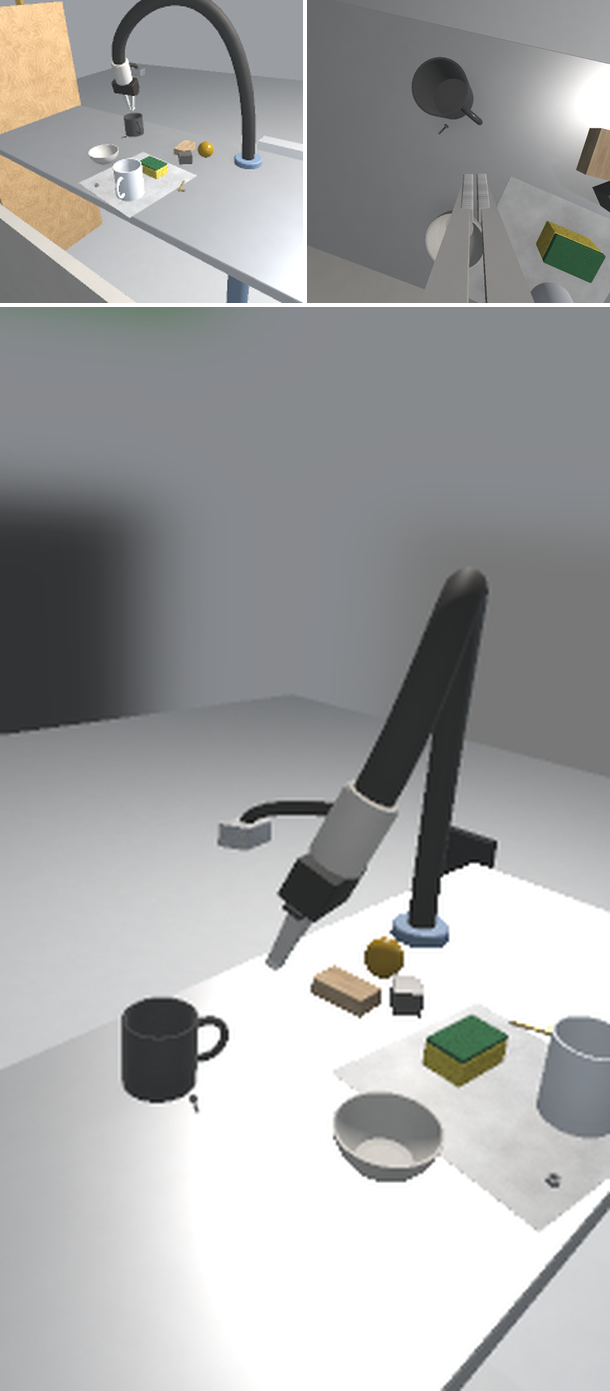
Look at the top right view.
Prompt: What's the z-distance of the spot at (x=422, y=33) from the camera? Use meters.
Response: Approximately 0.248 m.

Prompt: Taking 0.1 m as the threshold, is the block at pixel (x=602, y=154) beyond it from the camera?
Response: Yes.

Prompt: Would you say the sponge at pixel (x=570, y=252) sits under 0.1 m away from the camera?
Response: No.

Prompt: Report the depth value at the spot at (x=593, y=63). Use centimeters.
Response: Approximately 19.5 cm.

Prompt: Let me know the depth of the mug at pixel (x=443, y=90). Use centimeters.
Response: Approximately 25.6 cm.

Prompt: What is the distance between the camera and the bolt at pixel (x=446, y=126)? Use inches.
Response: Approximately 10.3 in.

